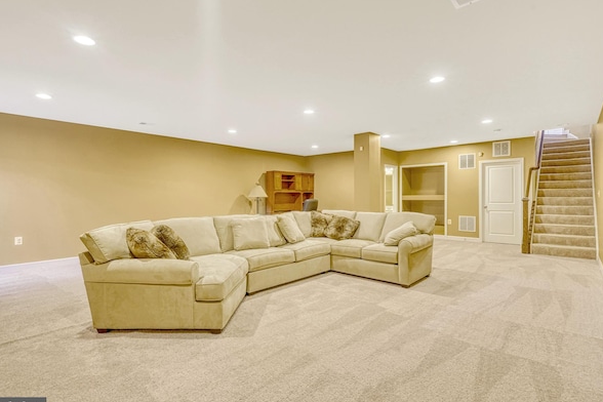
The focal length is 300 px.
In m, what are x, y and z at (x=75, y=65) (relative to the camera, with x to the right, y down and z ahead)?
(-2.19, -1.31, 2.88)

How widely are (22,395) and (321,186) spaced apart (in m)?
7.90

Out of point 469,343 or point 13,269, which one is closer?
point 469,343

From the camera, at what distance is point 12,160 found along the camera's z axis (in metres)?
4.66

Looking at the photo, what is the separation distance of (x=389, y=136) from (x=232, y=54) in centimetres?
445

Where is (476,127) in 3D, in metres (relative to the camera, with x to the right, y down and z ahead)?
(3.32, -1.39, 5.59)

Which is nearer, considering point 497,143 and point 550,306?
point 550,306

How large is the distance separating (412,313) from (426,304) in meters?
0.33

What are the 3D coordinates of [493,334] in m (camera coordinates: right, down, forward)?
(1.57, 1.09, 2.40)

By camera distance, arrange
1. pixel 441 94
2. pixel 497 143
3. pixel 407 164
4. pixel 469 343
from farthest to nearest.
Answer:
pixel 407 164 > pixel 497 143 > pixel 441 94 > pixel 469 343

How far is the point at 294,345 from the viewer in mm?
2260

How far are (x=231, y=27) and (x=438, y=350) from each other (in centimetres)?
287

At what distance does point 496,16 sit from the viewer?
6.91ft

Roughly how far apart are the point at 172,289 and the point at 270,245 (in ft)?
5.59

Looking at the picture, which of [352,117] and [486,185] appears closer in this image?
[352,117]

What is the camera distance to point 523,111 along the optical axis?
4525mm

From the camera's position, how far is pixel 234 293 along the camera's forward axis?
2.82m

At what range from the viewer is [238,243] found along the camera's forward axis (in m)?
3.78

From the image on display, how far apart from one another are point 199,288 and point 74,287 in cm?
238

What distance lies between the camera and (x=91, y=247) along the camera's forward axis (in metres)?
2.51

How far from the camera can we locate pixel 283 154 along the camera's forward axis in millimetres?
8835

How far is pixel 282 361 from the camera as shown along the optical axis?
6.70 feet

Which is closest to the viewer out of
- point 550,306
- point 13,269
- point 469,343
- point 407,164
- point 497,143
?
point 469,343
